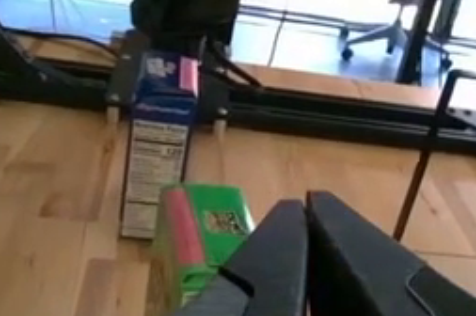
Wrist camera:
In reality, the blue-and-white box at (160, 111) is 1.6 inches wide.
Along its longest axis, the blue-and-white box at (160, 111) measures 5.3 inches.
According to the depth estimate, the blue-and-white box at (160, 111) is 15.8 inches from the camera.
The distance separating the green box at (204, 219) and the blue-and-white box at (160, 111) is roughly 5.3 inches.
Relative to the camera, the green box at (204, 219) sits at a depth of 11.1 inches.
